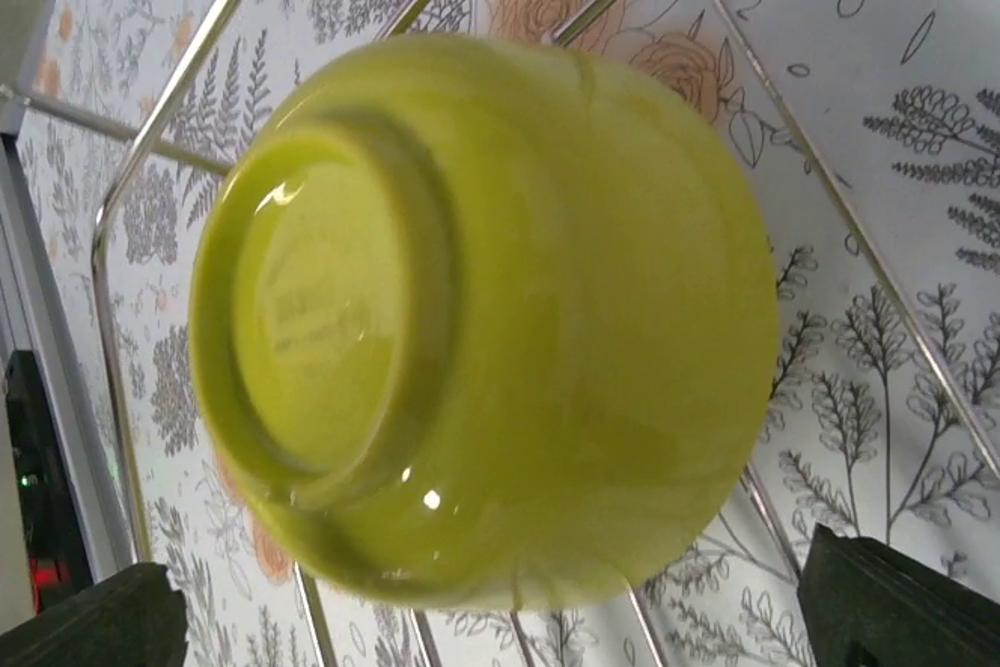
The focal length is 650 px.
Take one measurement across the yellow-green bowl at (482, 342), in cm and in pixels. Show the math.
Actual span: about 9.7 cm
Edges: (190, 322), (776, 322)
Apparent span = 776 - 190 = 586 px
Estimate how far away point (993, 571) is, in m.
0.105
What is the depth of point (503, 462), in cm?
8.0
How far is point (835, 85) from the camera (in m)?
0.120
